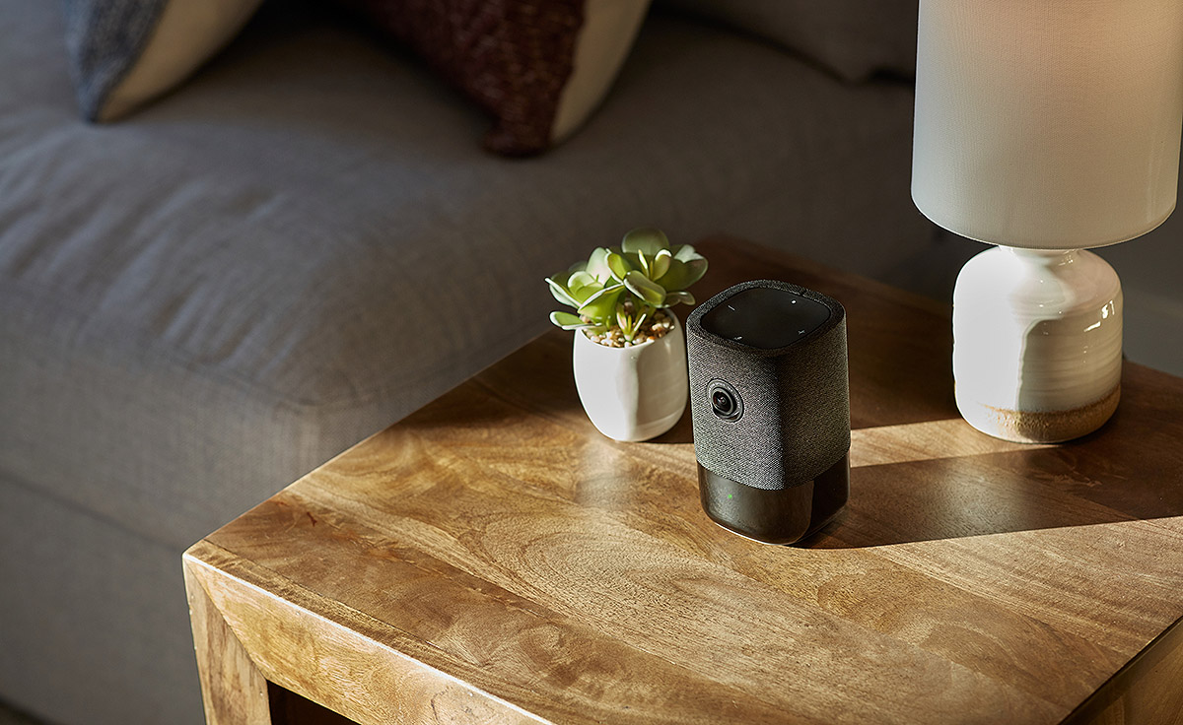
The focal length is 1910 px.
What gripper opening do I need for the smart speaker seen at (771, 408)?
About 0.3 ft across.
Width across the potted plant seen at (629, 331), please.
0.3 ft, roughly.
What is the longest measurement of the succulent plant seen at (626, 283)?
About 0.4 ft, I think.
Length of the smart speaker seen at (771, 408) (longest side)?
It comes to about 0.6 ft.
